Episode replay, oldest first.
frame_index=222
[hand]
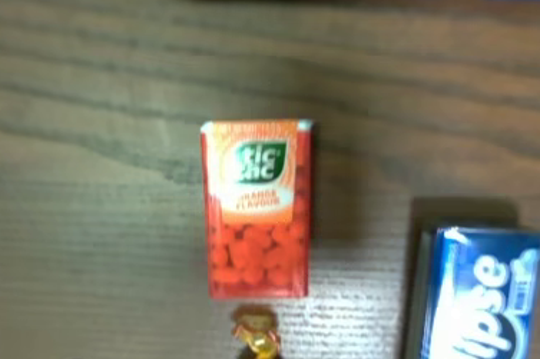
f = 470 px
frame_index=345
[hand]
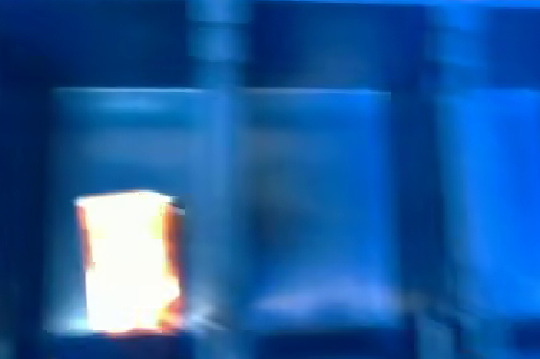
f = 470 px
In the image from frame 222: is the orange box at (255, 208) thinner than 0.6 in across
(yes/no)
no
